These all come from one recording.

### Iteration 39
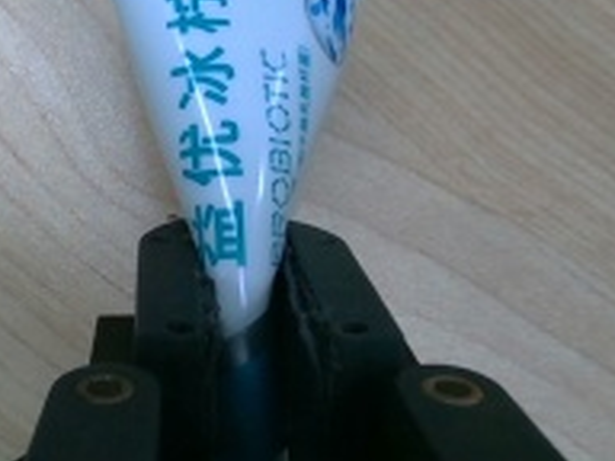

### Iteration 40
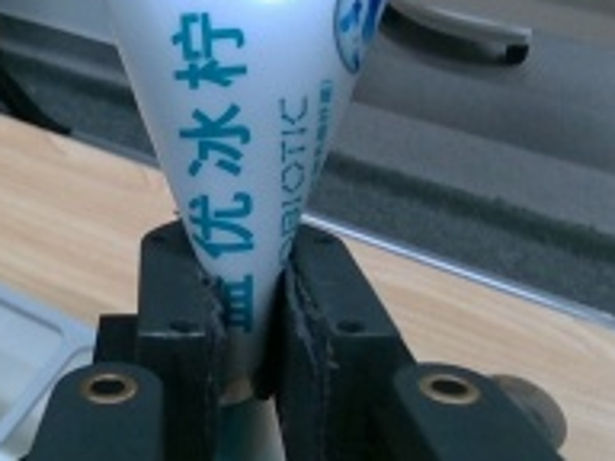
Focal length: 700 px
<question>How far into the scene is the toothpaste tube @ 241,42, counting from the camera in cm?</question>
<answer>approx. 7.2 centimetres</answer>
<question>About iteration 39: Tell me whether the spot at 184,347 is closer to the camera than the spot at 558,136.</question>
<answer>yep</answer>
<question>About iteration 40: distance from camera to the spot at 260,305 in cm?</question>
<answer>approx. 9.1 centimetres</answer>
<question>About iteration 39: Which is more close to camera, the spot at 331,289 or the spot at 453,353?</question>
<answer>the spot at 331,289</answer>
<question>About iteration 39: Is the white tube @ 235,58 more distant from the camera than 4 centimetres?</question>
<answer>yep</answer>
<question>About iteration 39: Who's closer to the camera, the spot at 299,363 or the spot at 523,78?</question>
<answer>the spot at 299,363</answer>
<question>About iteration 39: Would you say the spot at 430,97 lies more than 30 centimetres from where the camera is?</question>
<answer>nope</answer>
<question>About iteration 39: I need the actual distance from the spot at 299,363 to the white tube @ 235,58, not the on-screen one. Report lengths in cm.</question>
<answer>approx. 3.7 centimetres</answer>
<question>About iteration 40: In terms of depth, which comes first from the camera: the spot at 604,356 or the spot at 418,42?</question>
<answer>the spot at 604,356</answer>
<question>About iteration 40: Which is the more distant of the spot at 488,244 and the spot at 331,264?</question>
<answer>the spot at 488,244</answer>
